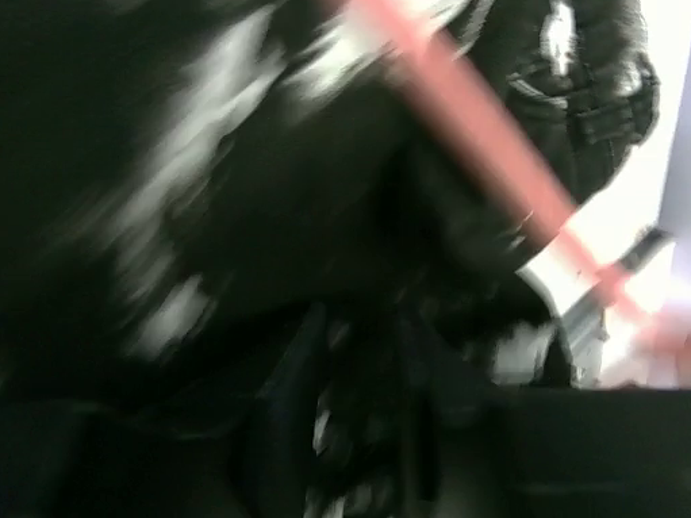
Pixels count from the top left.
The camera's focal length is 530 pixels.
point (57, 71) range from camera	10 cm
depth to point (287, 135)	13 cm
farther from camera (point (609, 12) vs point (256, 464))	point (609, 12)
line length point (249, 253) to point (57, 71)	6 cm
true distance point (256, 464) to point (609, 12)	24 cm
